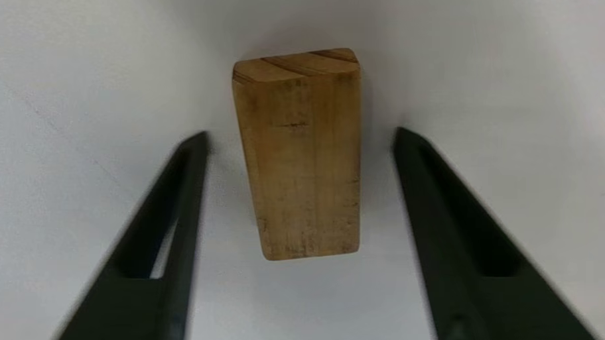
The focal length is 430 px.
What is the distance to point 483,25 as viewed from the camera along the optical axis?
141mm

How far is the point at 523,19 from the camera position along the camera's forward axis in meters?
0.141

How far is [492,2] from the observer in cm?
13.7

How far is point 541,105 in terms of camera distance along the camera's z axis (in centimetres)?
16.1

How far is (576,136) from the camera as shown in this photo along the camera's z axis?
0.558 ft

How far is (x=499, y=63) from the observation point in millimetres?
149
